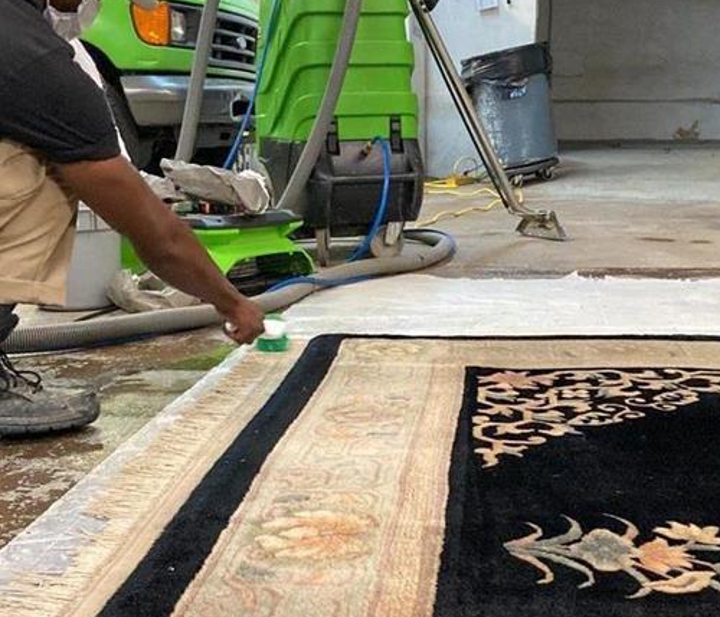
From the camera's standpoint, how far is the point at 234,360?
180 cm

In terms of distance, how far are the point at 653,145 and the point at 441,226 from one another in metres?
5.21

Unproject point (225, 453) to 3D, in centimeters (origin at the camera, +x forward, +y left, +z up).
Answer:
(131, 18, -20)

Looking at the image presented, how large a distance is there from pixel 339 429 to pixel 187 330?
780 millimetres

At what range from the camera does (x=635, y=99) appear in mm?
9103

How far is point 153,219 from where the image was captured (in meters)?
1.33

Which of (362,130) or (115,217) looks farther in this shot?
(362,130)

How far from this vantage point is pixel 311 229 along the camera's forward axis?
3058 millimetres

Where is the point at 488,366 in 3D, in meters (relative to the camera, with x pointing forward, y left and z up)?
(1.74, -0.23, -0.10)

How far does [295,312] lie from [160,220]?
0.93 metres

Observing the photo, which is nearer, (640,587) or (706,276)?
(640,587)

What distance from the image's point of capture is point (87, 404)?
1.50m

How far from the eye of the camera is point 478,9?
5.88 metres

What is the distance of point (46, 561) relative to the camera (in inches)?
38.9

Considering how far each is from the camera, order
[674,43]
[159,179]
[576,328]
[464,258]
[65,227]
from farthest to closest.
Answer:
[674,43]
[464,258]
[159,179]
[576,328]
[65,227]

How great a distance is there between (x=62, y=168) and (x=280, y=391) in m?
0.52

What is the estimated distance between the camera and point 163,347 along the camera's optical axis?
78.6 inches

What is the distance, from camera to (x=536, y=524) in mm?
1073

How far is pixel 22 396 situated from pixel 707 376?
113cm

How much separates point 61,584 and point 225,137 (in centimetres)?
254

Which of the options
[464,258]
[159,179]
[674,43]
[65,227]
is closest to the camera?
[65,227]

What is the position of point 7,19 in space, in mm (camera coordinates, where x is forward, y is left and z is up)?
(1162, 425, 349)
